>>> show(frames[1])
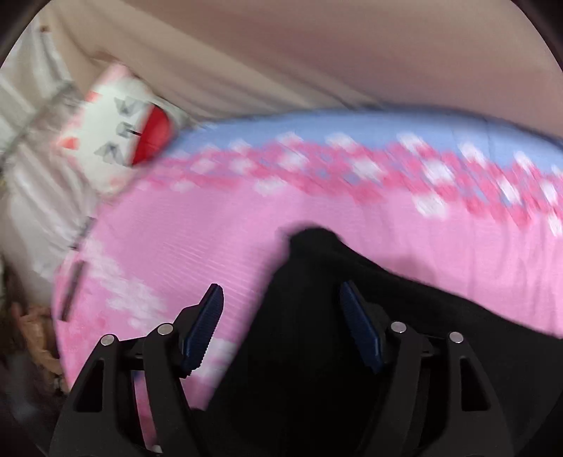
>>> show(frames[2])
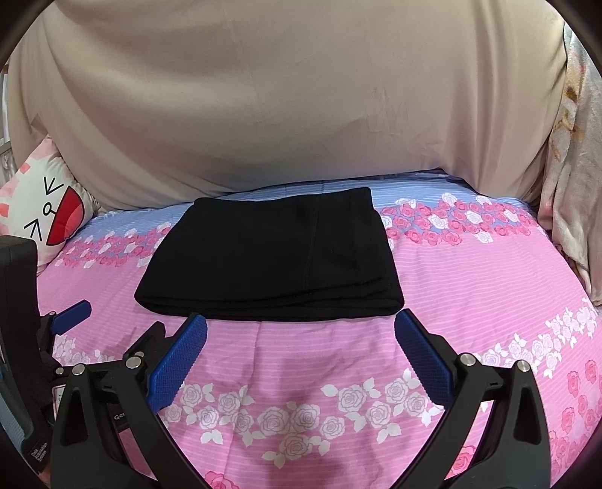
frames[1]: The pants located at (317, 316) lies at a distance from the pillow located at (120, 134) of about 60 centimetres.
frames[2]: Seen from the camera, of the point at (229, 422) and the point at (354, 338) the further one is the point at (354, 338).
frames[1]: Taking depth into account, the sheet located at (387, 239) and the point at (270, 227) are 11 centimetres apart.
